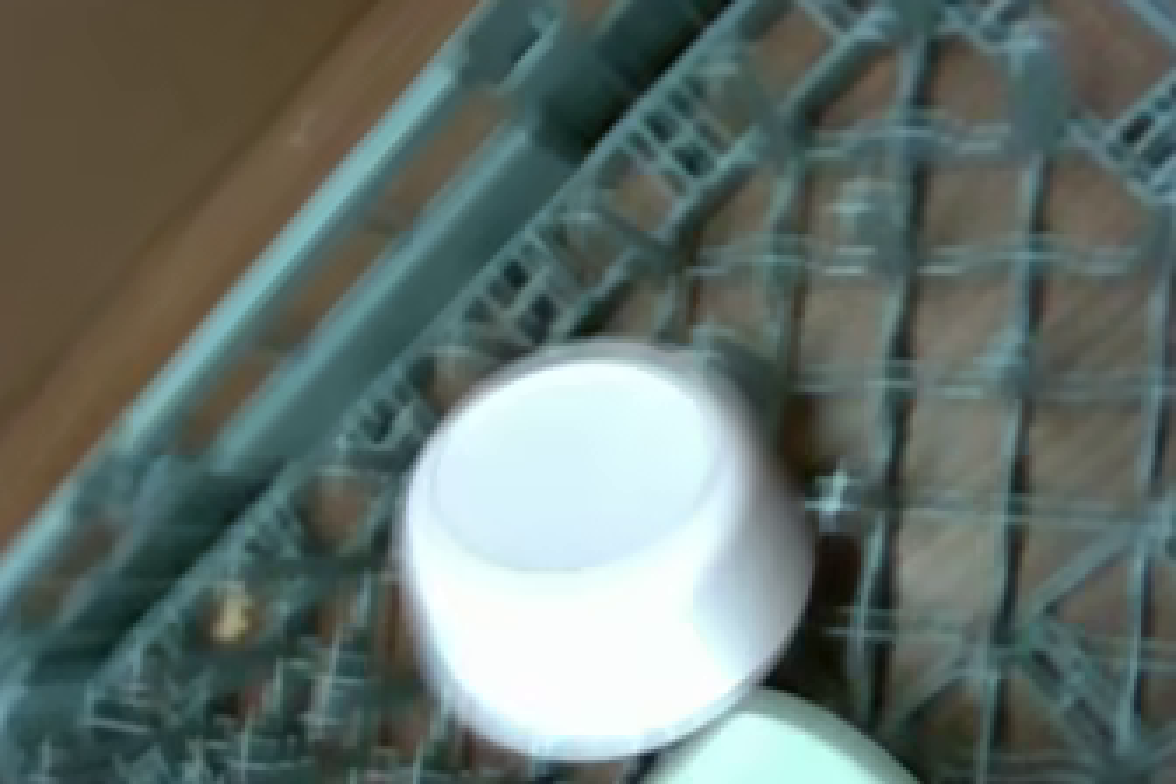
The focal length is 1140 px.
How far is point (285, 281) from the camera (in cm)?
34.6
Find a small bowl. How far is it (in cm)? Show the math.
Location: (607, 544)
Edge pixels: (496, 375), (693, 730)
Apparent size = √((693 − 496)² + (730 − 375)²) = 406 px
Real size ≈ 11.4 cm
Distance from the camera = focal length × real size / apparent size = 1140 × 11.4 / 406 = 32.0 cm
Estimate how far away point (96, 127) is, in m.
0.41
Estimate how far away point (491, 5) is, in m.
0.31
